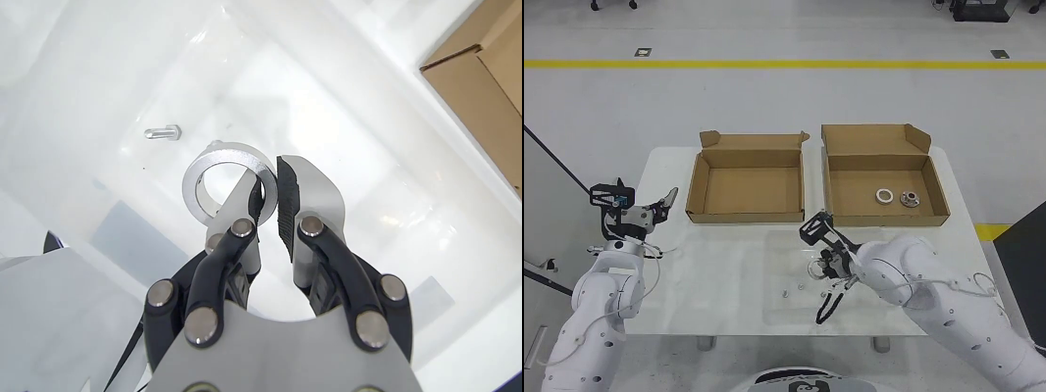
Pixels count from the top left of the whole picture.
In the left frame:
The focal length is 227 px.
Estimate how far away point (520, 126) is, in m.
0.142
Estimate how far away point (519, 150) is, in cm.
15.9
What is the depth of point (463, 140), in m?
0.207
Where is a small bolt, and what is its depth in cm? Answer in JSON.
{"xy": [162, 134], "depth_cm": 18.5}
